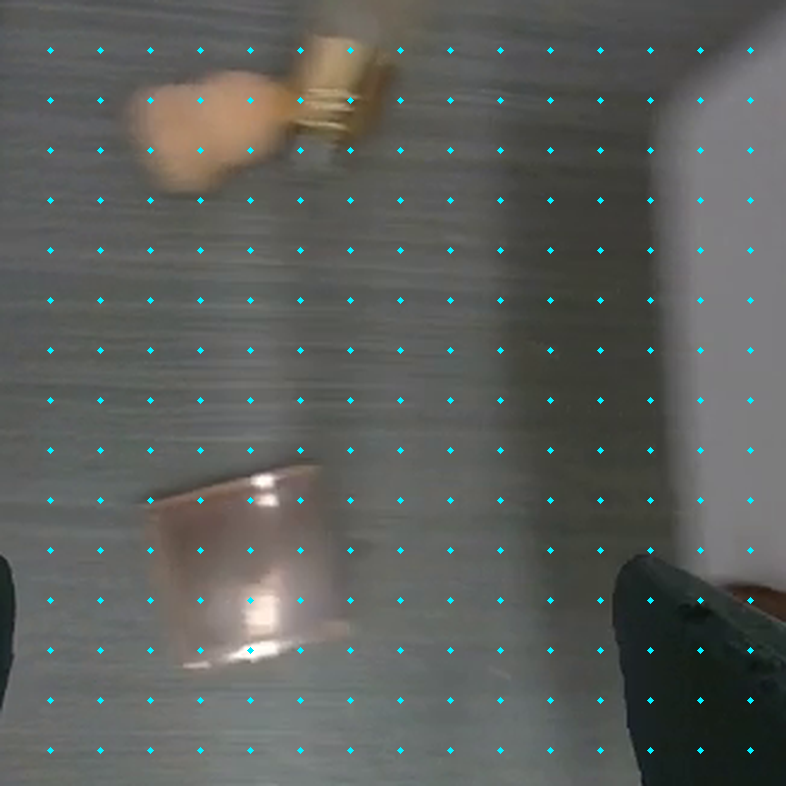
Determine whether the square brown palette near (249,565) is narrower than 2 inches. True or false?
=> false
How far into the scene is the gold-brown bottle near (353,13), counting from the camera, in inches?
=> 15.5
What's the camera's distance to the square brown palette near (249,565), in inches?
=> 15.8
